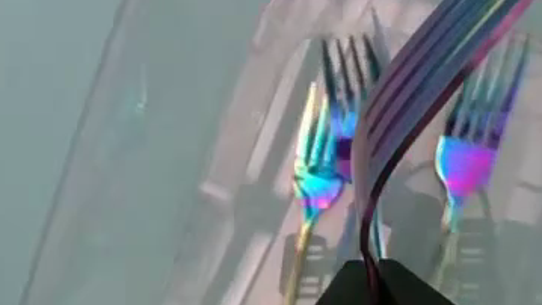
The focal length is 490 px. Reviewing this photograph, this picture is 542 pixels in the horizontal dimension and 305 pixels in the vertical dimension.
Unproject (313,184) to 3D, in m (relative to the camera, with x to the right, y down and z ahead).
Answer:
(0.019, 0.015, 0.215)

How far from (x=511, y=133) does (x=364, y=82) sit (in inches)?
2.66

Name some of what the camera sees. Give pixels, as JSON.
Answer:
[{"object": "iridescent blue-teal sheen", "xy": [441, 55]}]

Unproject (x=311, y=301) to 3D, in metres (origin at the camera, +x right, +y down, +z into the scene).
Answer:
(0.018, 0.066, 0.212)

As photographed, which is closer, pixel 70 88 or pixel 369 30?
pixel 369 30

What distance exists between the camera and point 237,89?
9.18 inches

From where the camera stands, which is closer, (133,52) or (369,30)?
(369,30)

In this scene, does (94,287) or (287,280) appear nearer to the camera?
(287,280)

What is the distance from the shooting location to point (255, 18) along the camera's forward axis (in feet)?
0.774

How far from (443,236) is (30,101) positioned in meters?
0.208

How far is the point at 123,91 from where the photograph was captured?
0.808ft

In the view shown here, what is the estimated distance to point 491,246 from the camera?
0.656ft

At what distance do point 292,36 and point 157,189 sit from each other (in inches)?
3.73

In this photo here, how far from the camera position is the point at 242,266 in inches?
8.80

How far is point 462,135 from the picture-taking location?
0.673ft

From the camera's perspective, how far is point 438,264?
203mm

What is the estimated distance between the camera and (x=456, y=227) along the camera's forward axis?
0.666 feet
